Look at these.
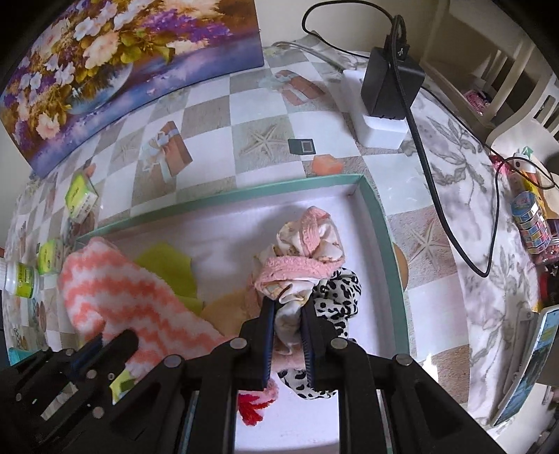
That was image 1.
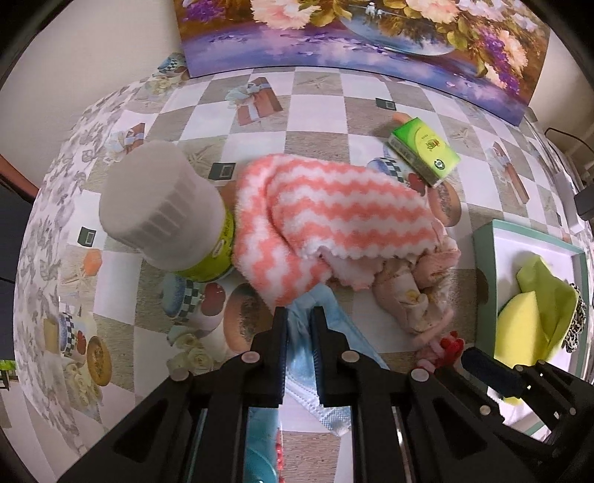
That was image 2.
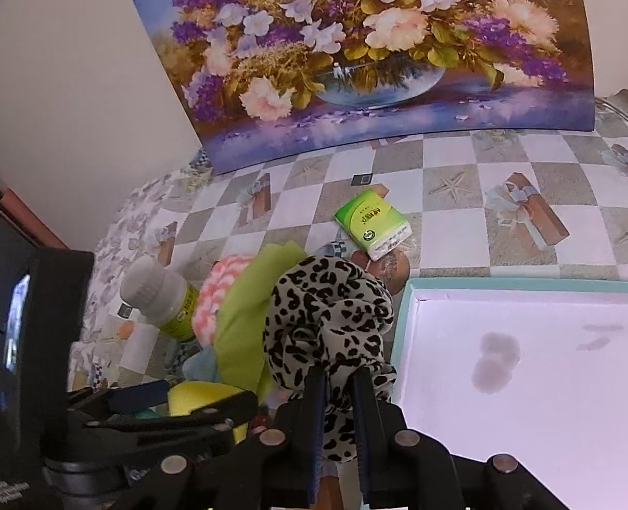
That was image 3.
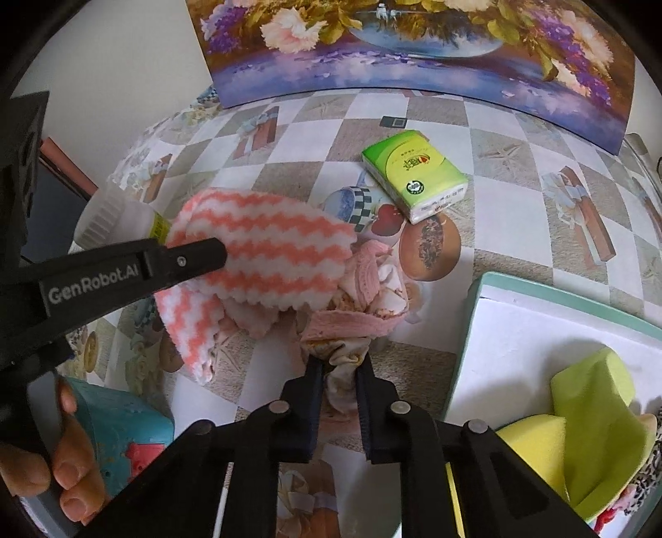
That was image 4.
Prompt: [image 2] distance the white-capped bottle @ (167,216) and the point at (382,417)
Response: 10.2 cm

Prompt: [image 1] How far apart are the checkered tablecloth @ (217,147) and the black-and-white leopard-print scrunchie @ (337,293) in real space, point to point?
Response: 17.8 cm

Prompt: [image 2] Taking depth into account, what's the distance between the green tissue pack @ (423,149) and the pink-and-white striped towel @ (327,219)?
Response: 12.6 cm

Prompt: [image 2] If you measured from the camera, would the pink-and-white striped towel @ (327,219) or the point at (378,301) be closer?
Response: the pink-and-white striped towel @ (327,219)

